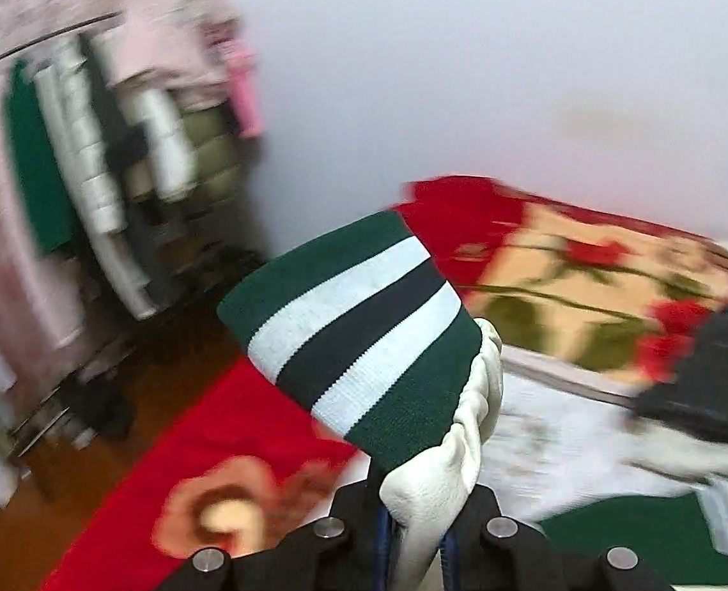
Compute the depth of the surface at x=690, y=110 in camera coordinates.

70.0 cm

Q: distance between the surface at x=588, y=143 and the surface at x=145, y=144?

137.8 cm

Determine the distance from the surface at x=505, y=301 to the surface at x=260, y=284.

75.4 cm

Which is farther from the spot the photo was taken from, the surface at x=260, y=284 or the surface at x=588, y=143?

the surface at x=588, y=143

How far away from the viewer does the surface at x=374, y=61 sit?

113.2 cm

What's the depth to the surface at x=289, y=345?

8.4 cm

